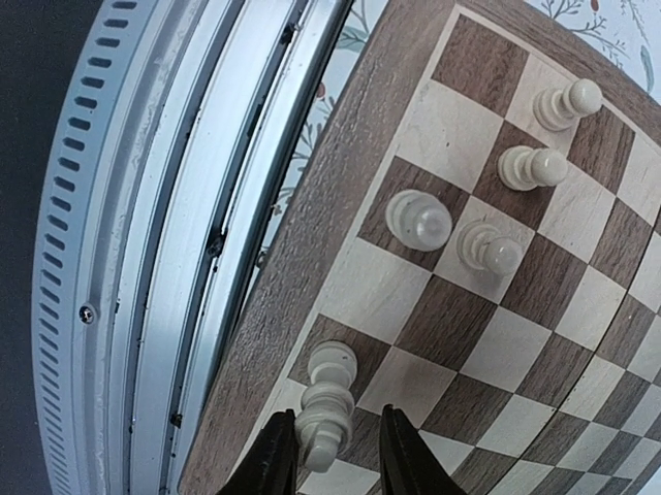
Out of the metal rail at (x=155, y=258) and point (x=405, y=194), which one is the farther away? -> the metal rail at (x=155, y=258)
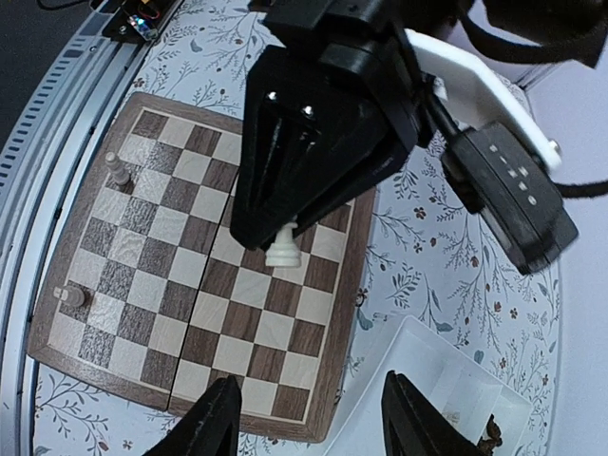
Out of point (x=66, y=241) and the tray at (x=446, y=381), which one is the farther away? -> the tray at (x=446, y=381)
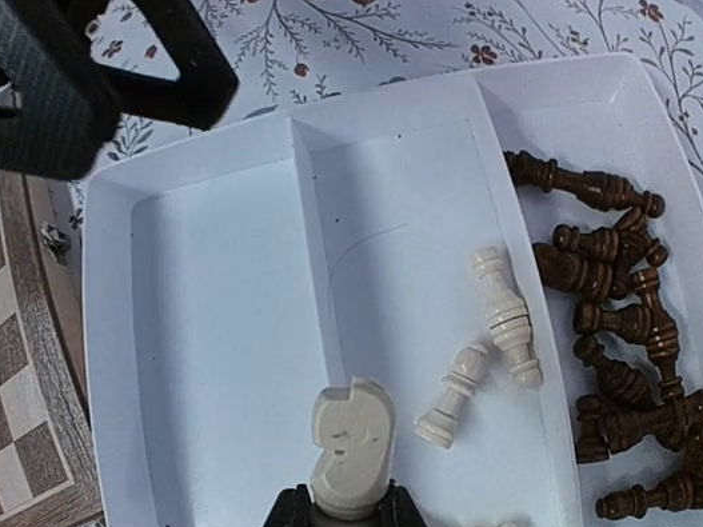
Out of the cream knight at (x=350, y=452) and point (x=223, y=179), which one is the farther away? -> point (x=223, y=179)
